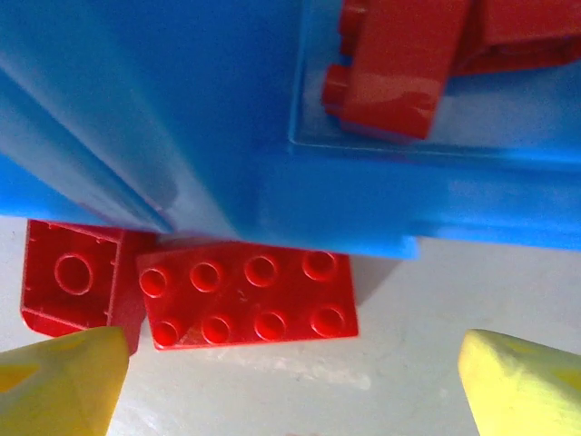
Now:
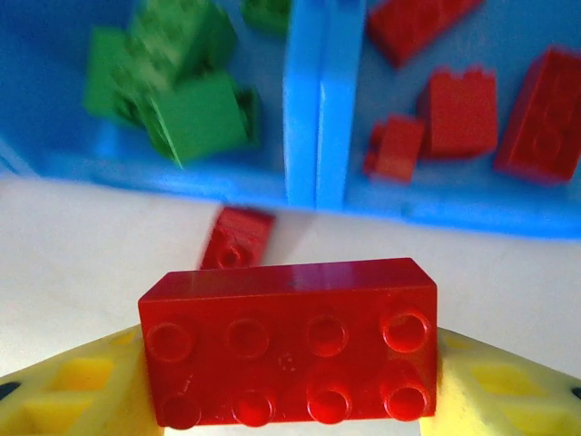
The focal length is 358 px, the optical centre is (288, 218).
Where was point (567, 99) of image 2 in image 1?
out of view
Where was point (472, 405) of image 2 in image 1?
on the gripper
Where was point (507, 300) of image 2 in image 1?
out of view
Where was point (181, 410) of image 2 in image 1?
moved
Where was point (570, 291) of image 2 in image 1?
out of view
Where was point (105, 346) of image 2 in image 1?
on the gripper
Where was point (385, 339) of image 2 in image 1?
moved
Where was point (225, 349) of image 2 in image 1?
moved
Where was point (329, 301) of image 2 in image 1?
moved
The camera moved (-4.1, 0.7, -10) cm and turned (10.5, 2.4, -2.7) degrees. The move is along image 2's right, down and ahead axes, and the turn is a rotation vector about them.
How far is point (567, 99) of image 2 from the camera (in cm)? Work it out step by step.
Same point in image 1: out of view, so can't triangulate
Estimated depth ≈ 17.9 cm
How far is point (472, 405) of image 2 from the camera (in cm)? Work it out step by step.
Same point in image 1: it moves with the camera, so can't triangulate
Estimated depth ≈ 6.4 cm
